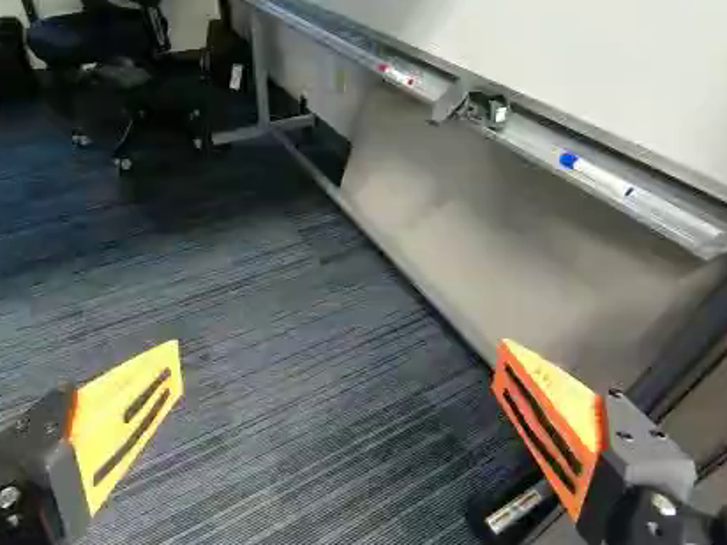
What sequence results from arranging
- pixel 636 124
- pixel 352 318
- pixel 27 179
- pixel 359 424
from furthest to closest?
pixel 27 179, pixel 352 318, pixel 359 424, pixel 636 124

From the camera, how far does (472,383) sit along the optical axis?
47.42 inches

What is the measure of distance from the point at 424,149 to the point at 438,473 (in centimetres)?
88.7

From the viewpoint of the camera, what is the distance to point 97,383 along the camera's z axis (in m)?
0.136

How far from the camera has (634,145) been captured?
0.676 m

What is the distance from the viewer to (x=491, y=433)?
43.53 inches

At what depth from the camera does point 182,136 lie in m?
2.090

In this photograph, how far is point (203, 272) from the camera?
140.3 cm

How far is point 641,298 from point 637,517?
2.966 ft

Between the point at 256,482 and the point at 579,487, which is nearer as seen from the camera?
the point at 579,487

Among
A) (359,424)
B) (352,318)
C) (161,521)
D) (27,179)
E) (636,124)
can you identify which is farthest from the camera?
(27,179)

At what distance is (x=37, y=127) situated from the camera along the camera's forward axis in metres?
2.069

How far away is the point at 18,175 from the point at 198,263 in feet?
3.605

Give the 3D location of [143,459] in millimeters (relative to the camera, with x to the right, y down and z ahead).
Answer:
(-516, 439, 955)

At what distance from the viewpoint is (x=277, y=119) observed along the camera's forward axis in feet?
7.263

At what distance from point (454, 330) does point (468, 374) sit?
0.157 meters

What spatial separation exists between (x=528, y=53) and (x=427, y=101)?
21.0 centimetres

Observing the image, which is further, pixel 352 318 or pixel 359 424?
pixel 352 318

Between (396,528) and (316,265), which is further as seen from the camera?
(316,265)

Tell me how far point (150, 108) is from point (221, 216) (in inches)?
38.14

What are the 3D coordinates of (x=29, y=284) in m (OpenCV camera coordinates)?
(-1.105, 0.042, 1.292)

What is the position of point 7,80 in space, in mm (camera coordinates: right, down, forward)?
(-2095, -1134, 2238)

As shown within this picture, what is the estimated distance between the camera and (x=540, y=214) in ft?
3.294
